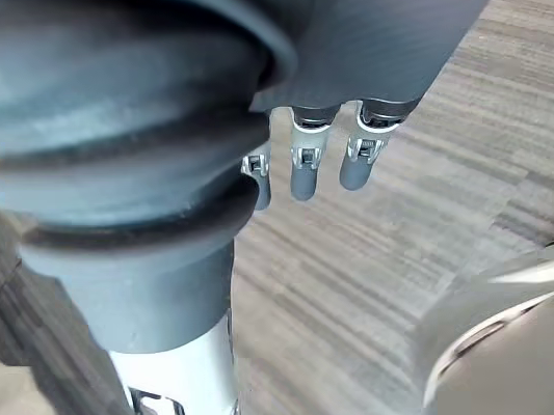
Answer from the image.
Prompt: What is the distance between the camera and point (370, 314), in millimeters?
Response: 530 millimeters.

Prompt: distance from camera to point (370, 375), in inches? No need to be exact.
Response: 20 inches.

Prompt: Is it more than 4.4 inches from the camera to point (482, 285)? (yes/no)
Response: Yes.

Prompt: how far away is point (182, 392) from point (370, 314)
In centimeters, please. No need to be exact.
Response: 51 centimeters.

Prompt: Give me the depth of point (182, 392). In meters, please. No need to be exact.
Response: 0.07 meters.

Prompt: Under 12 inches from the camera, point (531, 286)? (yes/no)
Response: Yes.

